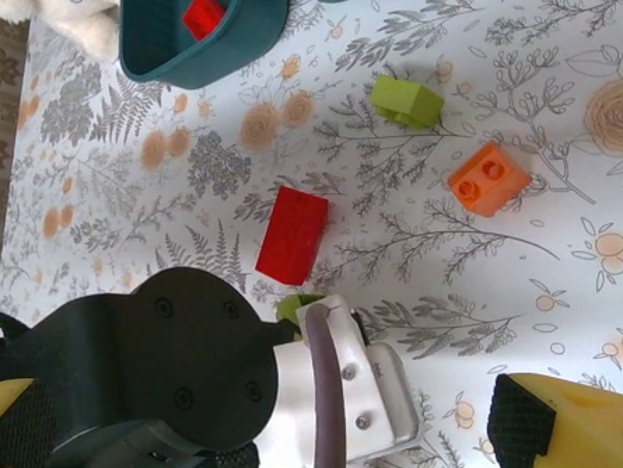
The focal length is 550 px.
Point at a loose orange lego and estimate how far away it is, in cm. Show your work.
Position in the image: (489, 177)
Endpoints: (462, 204), (511, 160)
Apparent size = √((511 - 462)² + (204 - 160)²) = 66 px
Actual size ≈ 3.3 cm
Depth = focal length · actual size / apparent size = 550 · 3.3 / 66 = 27.5 cm
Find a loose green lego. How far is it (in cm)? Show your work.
Position in the image: (406, 101)
Endpoints: (372, 94), (439, 111)
Apparent size = √((439 - 372)² + (111 - 94)²) = 69 px
Actual size ≈ 4.3 cm
Depth = focal length · actual size / apparent size = 550 · 4.3 / 69 = 34.3 cm
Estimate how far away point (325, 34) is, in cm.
41.8
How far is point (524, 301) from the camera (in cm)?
28.6
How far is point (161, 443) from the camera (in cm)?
14.5
